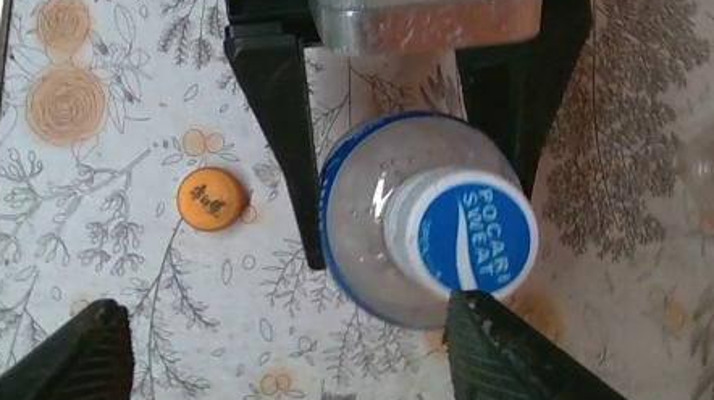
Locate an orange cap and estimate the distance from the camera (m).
214,199, 0.286 m
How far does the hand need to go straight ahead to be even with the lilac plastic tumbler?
Not in the image
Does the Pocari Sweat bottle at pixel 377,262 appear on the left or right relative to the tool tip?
Right
